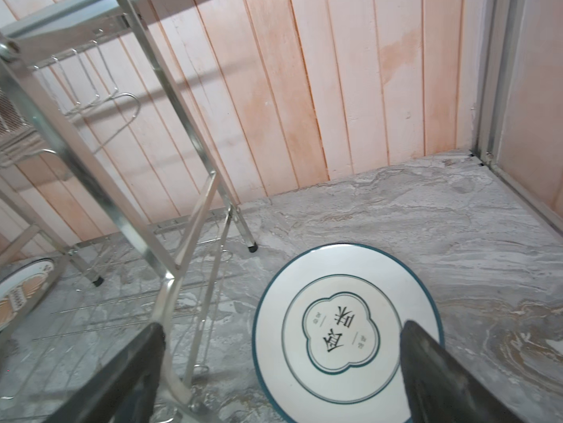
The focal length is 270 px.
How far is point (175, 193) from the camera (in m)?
0.588
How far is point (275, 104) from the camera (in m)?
0.483
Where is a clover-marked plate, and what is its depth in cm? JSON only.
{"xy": [340, 300], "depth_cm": 32.7}
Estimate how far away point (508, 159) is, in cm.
45.0
